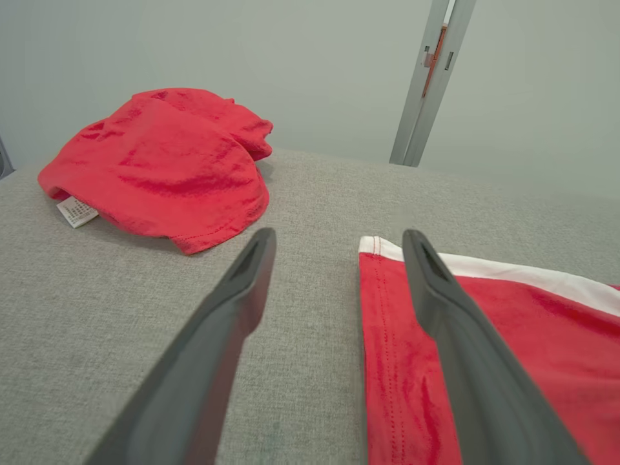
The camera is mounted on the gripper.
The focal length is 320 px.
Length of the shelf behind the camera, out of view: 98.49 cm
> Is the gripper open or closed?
It is open.
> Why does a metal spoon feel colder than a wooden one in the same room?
Metal conducts heat away from your hand faster than wood does.
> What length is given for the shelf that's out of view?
The shelf's length is given as 98.49 cm.
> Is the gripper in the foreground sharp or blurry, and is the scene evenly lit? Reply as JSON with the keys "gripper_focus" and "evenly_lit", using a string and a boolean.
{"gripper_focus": "blurry", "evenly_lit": true}
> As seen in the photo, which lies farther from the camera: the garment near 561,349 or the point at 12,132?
the point at 12,132
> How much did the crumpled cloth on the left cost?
The photo can't show what that cloth cost, so I can't tell.
